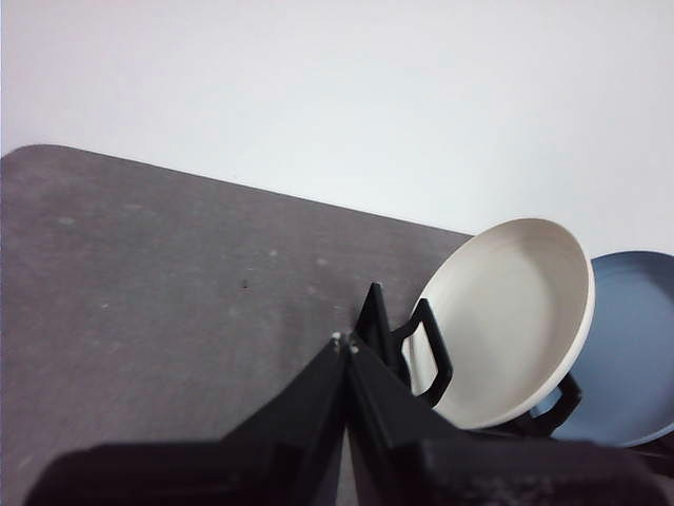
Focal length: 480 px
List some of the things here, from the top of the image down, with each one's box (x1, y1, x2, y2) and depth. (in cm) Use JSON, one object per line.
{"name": "white plate", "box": [404, 219, 595, 429], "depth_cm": 43.4}
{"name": "blue plate", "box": [553, 252, 674, 446], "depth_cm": 43.5}

